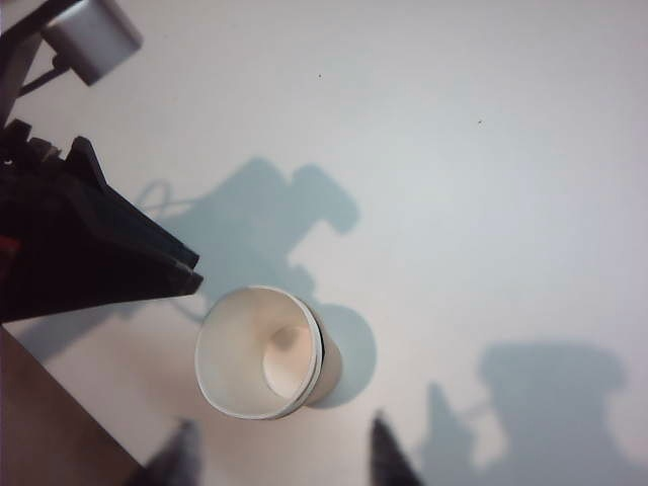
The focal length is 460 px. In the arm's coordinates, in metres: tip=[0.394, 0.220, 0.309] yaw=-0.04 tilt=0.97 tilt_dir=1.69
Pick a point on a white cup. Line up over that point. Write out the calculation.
White cup: at (268, 359)
Spot straight below the gripper: (402, 433)
Offset right in the picture: about -0.107 m
Offset up in the picture: about 0.053 m
Picture right, in the arm's axes = (cos(yaw), sin(yaw)) = (cos(-0.04), sin(-0.04)) = (0.999, -0.040)
Picture up, in the arm's axes = (-sin(yaw), cos(yaw)) = (0.040, 0.999)
Move = offset right * picture right + offset up * picture up = -0.107 * (0.999, -0.040) + 0.053 * (0.040, 0.999) = (-0.105, 0.057) m
Target = tip + move = (0.394, 0.220) + (-0.105, 0.057) = (0.289, 0.277) m
Length of the move = sqrt((-0.105)^2 + 0.057^2) = 0.119 m
Already lined up (within 0.02 m)? 0.119 >= 0.02, so no
